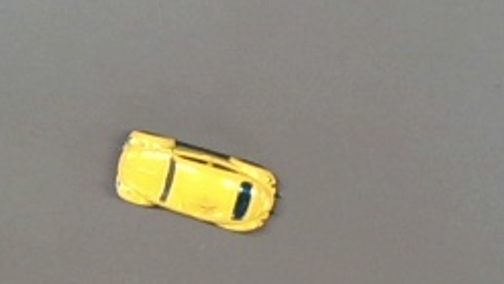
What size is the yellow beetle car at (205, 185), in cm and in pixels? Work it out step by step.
Physical size ≈ 10.7 cm
Edge pixels: (119, 161), (274, 204)
Size in the image = √((274 − 119)² + (204 − 161)²) = 161 px
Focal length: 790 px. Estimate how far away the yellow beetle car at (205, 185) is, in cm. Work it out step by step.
Distance from the camera = focal length × physical size ÷ size in the image = 790 × 10.7 ÷ 161 = 52.5 cm
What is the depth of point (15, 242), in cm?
55.8
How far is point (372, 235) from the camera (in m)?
0.54
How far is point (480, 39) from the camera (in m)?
0.52
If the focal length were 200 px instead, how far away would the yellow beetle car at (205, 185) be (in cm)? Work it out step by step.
Distance from the camera = focal length × physical size ÷ size in the image = 200 × 10.7 ÷ 161 = 13.3 cm
